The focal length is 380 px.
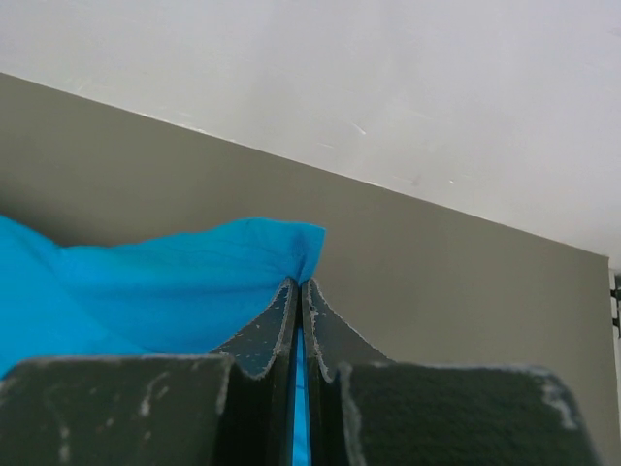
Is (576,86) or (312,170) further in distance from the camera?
(312,170)

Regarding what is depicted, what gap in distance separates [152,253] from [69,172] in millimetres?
112

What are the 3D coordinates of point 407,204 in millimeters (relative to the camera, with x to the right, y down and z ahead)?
(91, -30, 360)

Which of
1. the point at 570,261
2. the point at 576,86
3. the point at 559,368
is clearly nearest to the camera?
the point at 576,86

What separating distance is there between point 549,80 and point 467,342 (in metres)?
0.205

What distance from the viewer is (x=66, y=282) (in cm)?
29.4

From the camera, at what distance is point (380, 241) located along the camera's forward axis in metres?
0.341

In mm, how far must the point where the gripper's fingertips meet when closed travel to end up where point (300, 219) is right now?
193

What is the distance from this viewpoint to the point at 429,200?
1.192 feet

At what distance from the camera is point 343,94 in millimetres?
275

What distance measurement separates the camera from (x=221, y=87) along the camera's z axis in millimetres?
301

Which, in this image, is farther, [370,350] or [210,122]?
[210,122]

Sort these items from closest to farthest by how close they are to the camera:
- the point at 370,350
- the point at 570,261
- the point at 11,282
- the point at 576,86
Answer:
the point at 370,350, the point at 576,86, the point at 11,282, the point at 570,261

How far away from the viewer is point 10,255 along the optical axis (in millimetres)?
297

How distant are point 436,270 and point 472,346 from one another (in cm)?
6.9

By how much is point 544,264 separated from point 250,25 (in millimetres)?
327

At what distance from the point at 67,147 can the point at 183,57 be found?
14.4 centimetres

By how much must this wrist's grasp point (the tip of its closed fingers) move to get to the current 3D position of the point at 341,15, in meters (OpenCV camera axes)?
(0.022, -0.149, 0.070)

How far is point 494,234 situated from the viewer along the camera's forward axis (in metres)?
0.361

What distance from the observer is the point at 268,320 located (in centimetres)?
9.9

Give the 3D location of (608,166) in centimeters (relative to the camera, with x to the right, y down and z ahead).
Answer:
(21.4, -5.0, 27.0)

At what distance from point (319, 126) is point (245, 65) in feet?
0.246

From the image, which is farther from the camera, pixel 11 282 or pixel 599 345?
pixel 599 345

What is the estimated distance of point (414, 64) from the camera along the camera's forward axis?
0.236 metres

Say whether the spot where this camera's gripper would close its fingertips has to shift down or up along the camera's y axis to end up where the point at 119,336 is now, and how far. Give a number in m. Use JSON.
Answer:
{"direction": "down", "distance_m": 0.055}

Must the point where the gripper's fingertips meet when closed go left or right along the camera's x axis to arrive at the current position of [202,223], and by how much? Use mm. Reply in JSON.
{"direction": "left", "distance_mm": 89}

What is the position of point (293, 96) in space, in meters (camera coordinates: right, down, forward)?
(-0.013, -0.107, 0.290)
